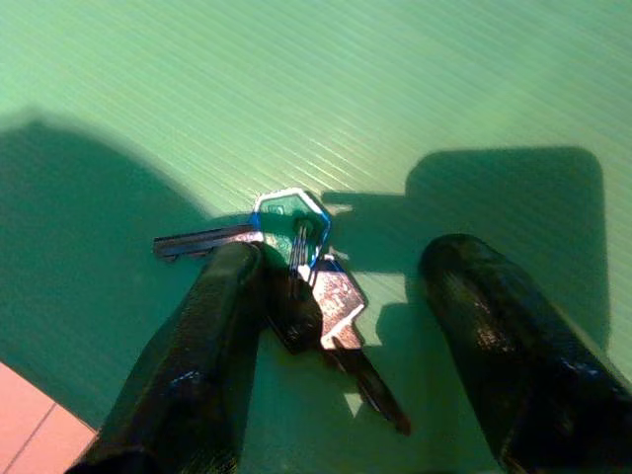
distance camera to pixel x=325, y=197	10.5 centimetres
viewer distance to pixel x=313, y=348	10.3 centimetres
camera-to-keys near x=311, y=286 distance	10.2 centimetres
